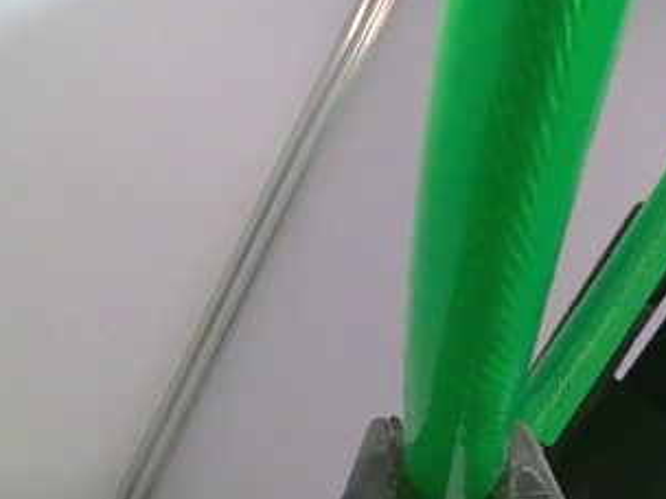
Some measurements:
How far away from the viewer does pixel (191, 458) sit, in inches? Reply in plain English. Around 44.3 inches.
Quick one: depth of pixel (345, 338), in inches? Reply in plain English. Close to 41.8 inches.
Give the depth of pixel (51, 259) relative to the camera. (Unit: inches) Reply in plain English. Looks like 36.3 inches.
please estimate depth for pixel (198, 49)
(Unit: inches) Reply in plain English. Approximately 37.7 inches.
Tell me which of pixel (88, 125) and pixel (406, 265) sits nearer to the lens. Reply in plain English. Pixel (88, 125) is in front.
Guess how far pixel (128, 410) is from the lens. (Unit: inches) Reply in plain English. Roughly 42.8 inches from the viewpoint.
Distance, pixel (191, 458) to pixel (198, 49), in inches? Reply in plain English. The distance is about 18.6 inches.
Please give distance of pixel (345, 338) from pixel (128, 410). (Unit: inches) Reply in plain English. Roughly 10.1 inches in a straight line.
